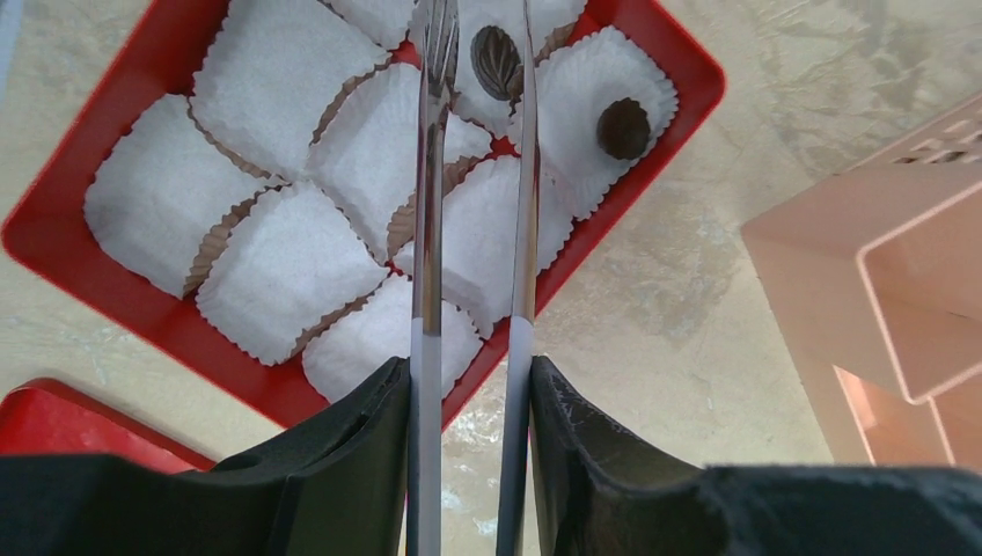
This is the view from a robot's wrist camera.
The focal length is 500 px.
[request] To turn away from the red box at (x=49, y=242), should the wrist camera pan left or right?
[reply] right
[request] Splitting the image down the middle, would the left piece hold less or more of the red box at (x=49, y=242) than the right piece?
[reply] more
